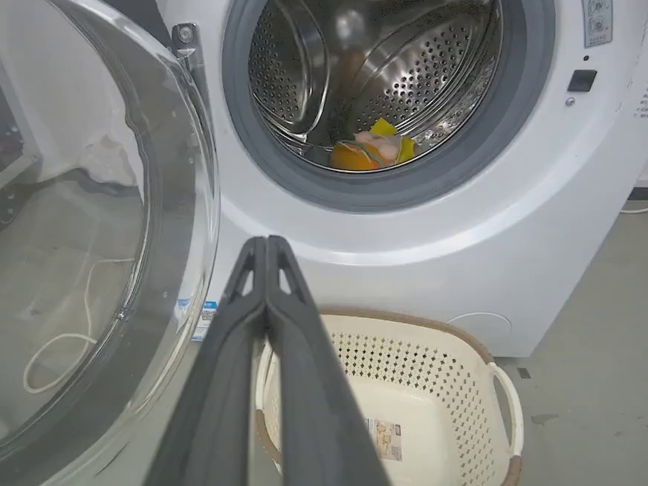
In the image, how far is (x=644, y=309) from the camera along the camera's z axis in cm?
80.1

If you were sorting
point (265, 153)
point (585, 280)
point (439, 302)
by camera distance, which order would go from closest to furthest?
point (265, 153) < point (439, 302) < point (585, 280)

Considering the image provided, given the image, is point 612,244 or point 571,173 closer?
point 571,173

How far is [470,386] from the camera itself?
21.61 inches

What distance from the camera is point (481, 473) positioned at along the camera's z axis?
0.470m

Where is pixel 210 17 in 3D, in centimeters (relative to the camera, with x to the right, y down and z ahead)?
(-11.5, -23.1, 34.6)

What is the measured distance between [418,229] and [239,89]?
29.3 centimetres

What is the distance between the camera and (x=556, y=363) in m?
0.700

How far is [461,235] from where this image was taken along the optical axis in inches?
20.20

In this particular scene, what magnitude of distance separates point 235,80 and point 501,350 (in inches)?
23.17

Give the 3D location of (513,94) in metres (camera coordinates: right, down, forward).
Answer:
(0.199, -0.158, 0.405)

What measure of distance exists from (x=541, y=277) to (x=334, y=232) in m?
0.291

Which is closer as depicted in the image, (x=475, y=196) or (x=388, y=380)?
(x=475, y=196)

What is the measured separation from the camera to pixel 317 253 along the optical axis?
0.527 meters

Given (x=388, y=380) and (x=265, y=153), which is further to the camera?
(x=388, y=380)

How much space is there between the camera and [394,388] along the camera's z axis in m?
0.633

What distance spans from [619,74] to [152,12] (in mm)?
450

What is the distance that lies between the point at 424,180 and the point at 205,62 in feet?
0.972

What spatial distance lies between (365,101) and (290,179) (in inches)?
15.26

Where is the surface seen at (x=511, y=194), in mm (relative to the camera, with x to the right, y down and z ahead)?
(228, -60, 479)

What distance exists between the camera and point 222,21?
1.145 ft

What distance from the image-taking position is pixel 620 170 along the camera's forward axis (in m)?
0.439

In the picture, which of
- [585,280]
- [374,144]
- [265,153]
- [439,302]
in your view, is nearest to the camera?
[265,153]
